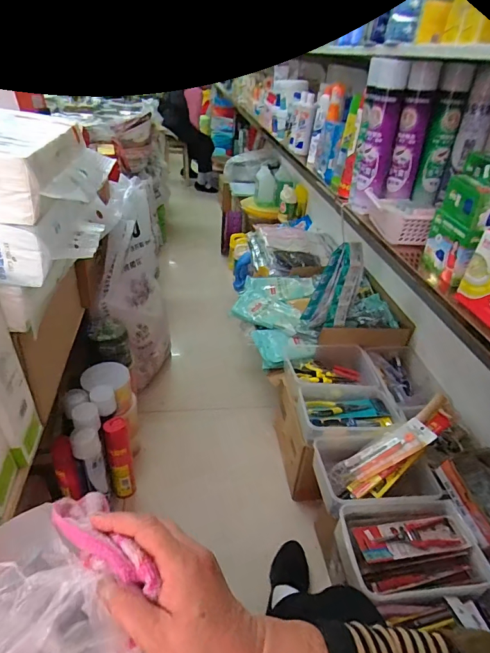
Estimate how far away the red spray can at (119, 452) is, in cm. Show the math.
Opposite edges: (113, 417), (127, 498)
Actual size ≈ 22.6 cm
Size in the image = sqrt((127 - 113)^2 + (498 - 417)^2) = 82 px
Focal length ≈ 400 px
Depth = focal length * actual size / size in the image = 400 * 22.6 / 82 = 110.2 cm
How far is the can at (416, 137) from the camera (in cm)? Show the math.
Opposite edges: (427, 60), (397, 199)
Actual size ≈ 34.8 cm
Size in the image = sqrt((427 - 397)^2 + (199 - 60)^2) = 142 px
Depth = focal length * actual size / size in the image = 400 * 34.8 / 142 = 98.0 cm
